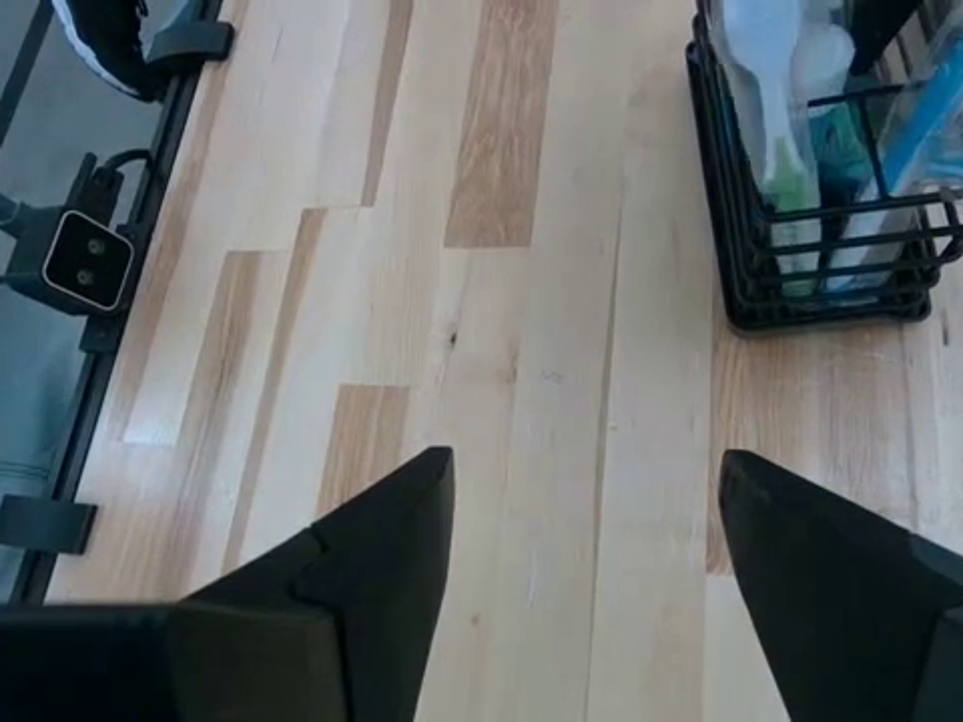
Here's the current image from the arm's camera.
Given the toothbrush near <951, 83> and the holder near <763, 309>, the closer one to the gripper is the toothbrush.
